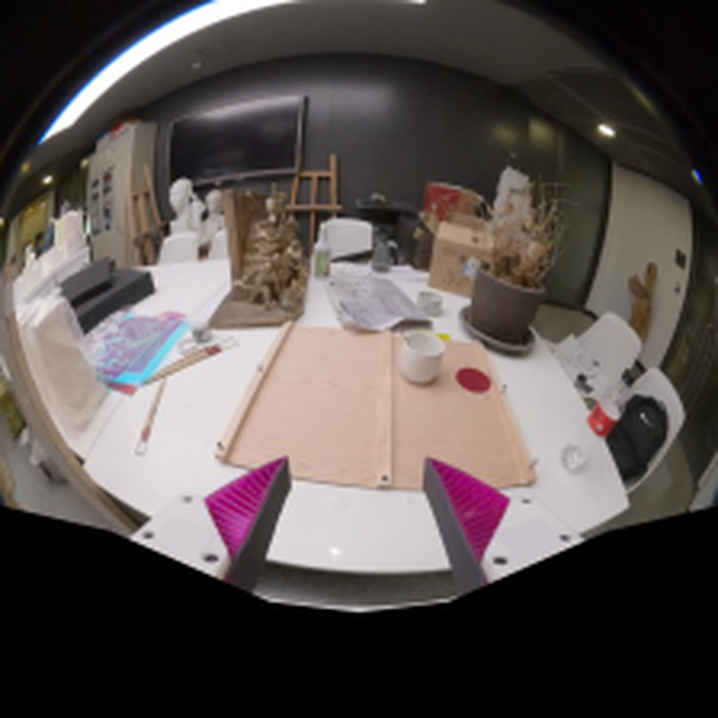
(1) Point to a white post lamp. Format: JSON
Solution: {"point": null}
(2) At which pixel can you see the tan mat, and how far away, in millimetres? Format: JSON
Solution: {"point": [322, 402], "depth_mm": 545}
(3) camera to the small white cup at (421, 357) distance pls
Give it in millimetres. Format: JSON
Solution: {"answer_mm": 557}
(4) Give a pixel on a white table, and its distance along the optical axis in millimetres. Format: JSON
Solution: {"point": [177, 450], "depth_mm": 409}
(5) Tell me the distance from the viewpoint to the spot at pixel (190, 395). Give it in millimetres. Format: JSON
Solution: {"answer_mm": 523}
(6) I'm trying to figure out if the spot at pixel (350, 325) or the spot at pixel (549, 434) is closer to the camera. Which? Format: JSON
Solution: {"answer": "spot at pixel (549, 434)"}
